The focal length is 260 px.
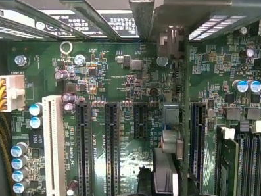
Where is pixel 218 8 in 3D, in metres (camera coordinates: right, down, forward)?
(0.027, -0.028, 0.078)

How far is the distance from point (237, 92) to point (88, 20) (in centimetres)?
12.2

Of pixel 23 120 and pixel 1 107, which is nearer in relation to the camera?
pixel 1 107

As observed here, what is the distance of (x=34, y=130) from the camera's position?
19.1 cm

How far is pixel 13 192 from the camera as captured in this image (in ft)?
0.66

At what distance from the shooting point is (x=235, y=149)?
0.16 metres

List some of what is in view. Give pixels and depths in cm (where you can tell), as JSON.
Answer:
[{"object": "gpu", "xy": [166, 167]}, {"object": "green motherboard", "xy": [107, 68], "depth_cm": 18.6}]

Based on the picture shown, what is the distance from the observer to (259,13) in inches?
3.19

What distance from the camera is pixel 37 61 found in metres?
0.19

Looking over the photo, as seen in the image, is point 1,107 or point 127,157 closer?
point 1,107

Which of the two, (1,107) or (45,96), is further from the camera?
(45,96)

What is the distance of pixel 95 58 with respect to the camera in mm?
186

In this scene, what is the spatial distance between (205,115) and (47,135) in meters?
0.11

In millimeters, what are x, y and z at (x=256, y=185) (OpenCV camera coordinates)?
(94, 65, 185)

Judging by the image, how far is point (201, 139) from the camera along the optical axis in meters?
0.18

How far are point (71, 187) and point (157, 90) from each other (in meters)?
0.09

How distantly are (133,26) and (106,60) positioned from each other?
30 millimetres

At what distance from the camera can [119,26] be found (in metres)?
0.18
